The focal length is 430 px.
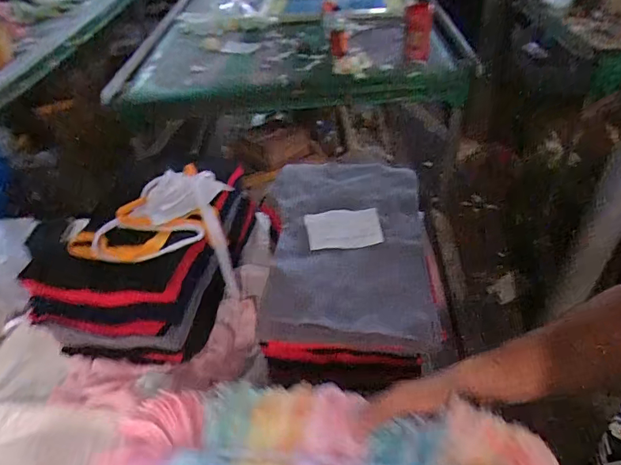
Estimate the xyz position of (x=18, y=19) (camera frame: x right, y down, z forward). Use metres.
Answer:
(-1.332, -0.973, 1.962)

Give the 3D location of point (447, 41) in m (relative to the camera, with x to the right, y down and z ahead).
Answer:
(0.485, -0.676, 1.520)

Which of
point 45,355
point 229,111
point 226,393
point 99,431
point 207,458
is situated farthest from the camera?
point 229,111

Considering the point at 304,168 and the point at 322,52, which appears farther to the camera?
the point at 322,52

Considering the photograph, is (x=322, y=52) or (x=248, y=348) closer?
(x=248, y=348)

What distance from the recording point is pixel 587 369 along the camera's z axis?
426 millimetres

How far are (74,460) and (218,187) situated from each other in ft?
1.376

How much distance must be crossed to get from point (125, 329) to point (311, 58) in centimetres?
121.9

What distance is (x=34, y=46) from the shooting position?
5.409 ft

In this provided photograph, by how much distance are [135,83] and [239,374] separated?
1.262 m

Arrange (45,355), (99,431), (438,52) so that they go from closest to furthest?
(99,431) < (45,355) < (438,52)

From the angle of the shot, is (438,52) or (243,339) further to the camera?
(438,52)

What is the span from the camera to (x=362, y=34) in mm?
1707

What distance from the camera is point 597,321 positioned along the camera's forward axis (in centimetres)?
42.6

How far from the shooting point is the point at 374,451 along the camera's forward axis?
38.8 cm

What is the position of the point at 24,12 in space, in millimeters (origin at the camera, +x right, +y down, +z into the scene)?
(-1281, -987, 1929)

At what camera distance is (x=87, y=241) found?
62.4 centimetres

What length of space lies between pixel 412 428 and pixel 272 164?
1.912 metres

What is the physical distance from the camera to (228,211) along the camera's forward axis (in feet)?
2.331

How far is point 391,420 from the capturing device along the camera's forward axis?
412mm

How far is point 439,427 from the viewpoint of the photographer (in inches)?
15.69

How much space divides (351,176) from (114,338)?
0.426 m

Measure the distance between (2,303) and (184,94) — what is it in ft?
3.569
